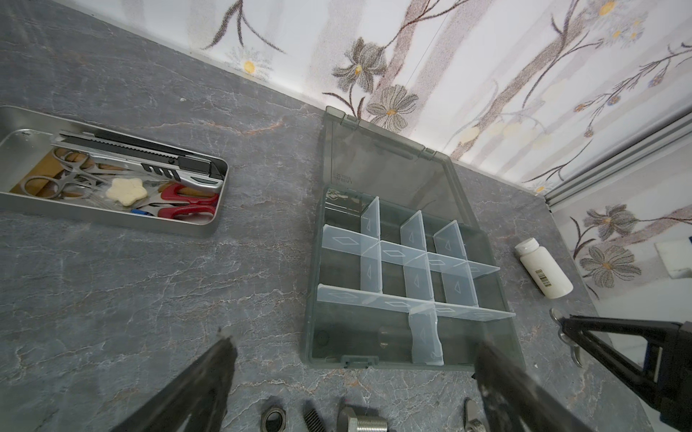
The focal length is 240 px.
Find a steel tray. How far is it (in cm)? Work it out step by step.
Position in the image: (112, 220)
Endpoints: (102, 223), (116, 131)
Apparent span = sqrt((116 - 102)^2 + (223 - 131)^2) = 93 px
Real span: about 9.5 cm
Depth = focal length * real span / apparent span = 240 * 9.5 / 93 = 24.5 cm
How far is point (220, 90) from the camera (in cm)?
37.8
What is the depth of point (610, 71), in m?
0.468
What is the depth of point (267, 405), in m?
0.227
